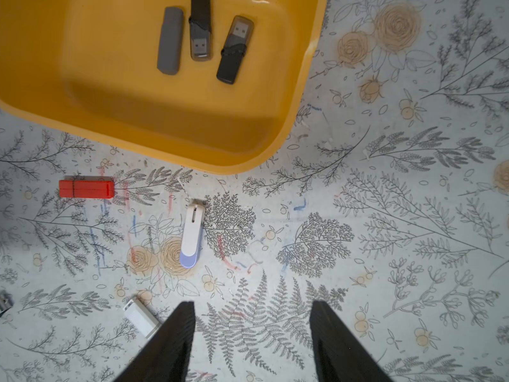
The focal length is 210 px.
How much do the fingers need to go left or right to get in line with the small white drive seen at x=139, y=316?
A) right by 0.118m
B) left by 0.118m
B
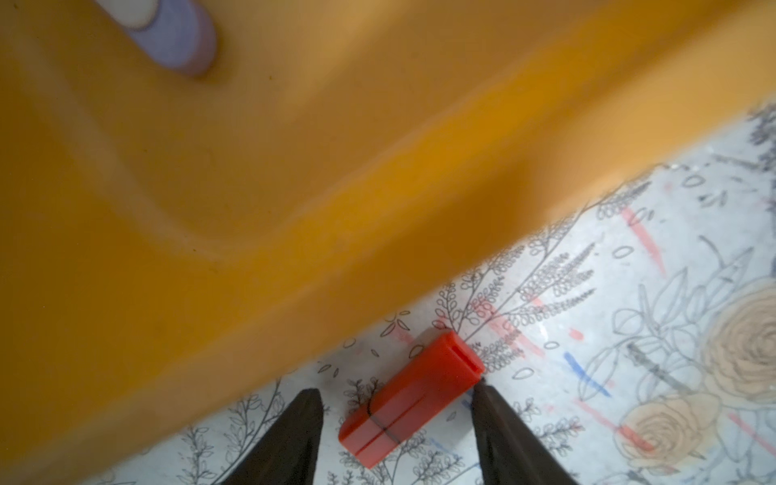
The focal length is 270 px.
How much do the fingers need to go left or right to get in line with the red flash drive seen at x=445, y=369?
Right by 0.017m.
